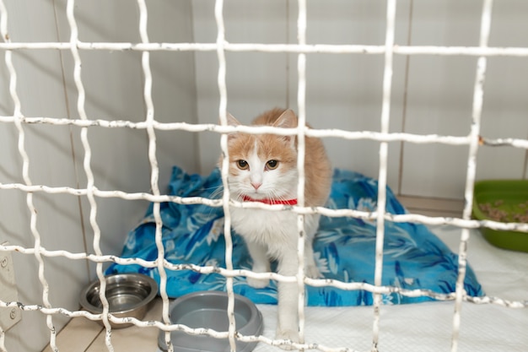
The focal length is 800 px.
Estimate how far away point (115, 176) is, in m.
1.405
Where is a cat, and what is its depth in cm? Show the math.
Location: (277, 186)
Edges: (270, 110), (290, 339)
Size in the image = sqrt((290 - 270)^2 + (339 - 110)^2) = 230 px
Actual size: about 35.3 cm
Depth = focal length * actual size / size in the image = 800 * 35.3 / 230 = 122.8 cm
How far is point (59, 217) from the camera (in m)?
1.230
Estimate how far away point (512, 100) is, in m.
1.575
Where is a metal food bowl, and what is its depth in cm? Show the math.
Location: (121, 296)
Edges: (79, 301), (157, 291)
Size in the image = sqrt((157 - 79)^2 + (301 - 291)^2) = 79 px
Actual size: about 12.9 cm
Depth = focal length * actual size / size in the image = 800 * 12.9 / 79 = 130.6 cm
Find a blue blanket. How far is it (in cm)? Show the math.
Location: (329, 246)
Edges: (129, 233), (471, 268)
Size in the image = sqrt((471 - 129)^2 + (268 - 233)^2) = 344 px
Actual size: about 62.0 cm
Depth = focal length * actual size / size in the image = 800 * 62.0 / 344 = 144.2 cm
